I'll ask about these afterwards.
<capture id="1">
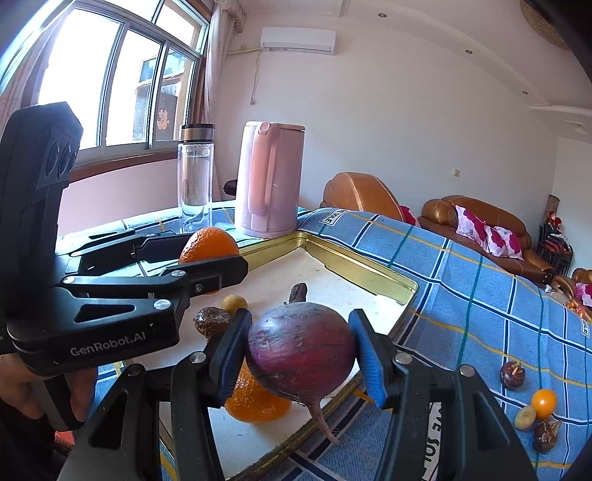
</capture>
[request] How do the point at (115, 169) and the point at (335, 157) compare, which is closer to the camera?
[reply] The point at (115, 169)
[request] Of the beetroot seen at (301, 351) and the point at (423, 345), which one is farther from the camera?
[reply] The point at (423, 345)
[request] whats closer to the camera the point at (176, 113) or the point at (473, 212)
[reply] The point at (176, 113)
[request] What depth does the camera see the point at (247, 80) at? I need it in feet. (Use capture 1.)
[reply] Around 6.3 feet
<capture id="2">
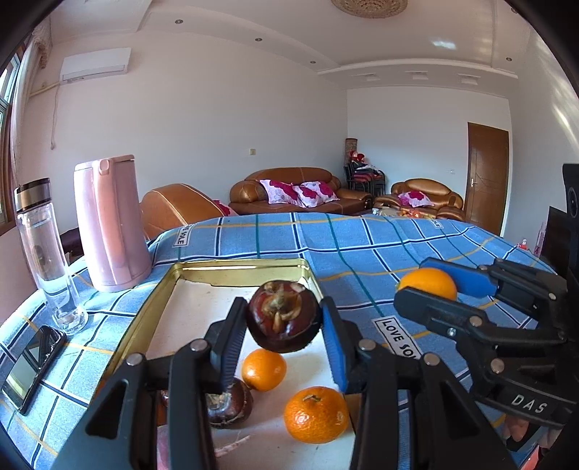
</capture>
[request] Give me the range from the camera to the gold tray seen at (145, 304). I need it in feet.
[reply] Around 0.7 feet
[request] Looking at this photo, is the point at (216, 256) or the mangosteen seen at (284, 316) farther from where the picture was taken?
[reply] The point at (216, 256)
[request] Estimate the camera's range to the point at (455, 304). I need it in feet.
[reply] Around 0.3 feet
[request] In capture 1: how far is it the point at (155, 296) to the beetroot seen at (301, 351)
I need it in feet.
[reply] Around 0.2 feet
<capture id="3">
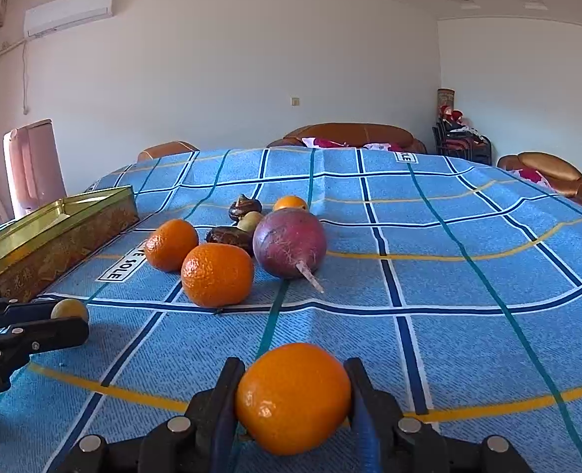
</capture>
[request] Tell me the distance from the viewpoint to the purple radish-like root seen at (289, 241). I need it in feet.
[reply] Around 0.7 feet
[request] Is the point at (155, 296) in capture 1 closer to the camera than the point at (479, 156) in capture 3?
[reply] Yep
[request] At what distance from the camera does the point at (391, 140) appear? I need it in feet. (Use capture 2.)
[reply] Around 11.9 feet
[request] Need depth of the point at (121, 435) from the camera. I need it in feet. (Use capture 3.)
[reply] Around 0.3 feet
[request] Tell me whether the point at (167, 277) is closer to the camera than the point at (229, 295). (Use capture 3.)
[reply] Nope
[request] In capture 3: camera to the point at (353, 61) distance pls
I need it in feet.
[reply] Around 10.1 feet
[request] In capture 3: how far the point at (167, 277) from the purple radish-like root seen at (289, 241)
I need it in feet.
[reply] Around 0.4 feet
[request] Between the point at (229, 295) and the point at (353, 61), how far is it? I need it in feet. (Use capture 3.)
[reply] Around 12.0 feet
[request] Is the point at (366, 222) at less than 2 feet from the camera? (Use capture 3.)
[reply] Yep
